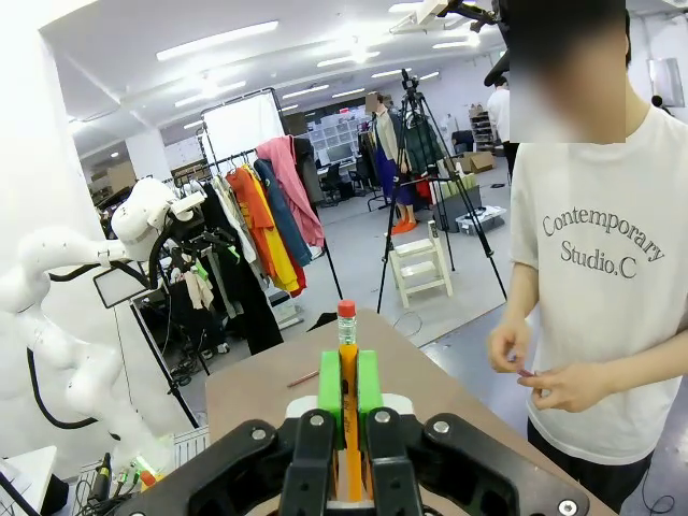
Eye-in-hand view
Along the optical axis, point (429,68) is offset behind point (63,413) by 4.5 m.
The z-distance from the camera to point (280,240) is 2.1 m.
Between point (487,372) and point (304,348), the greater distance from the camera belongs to point (487,372).
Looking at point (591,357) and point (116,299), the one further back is point (116,299).
